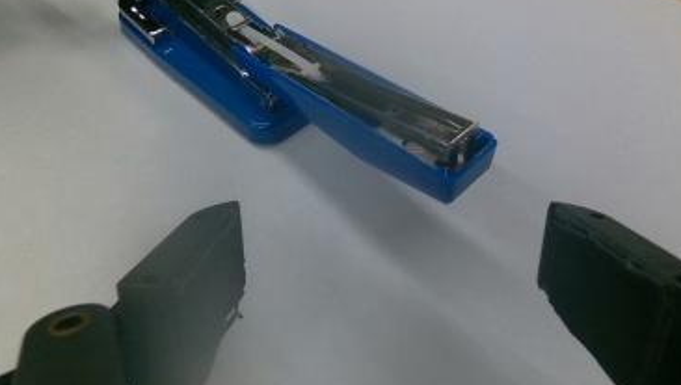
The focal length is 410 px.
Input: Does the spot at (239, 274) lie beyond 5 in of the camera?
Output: no
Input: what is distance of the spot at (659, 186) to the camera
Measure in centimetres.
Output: I'd estimate 16.5 cm.
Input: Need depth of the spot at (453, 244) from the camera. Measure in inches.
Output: About 5.9 in.
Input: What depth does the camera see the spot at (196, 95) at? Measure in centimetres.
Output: About 19.8 cm.
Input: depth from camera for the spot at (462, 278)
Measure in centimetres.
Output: Approximately 14.3 cm.
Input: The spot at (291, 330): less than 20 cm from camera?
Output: yes
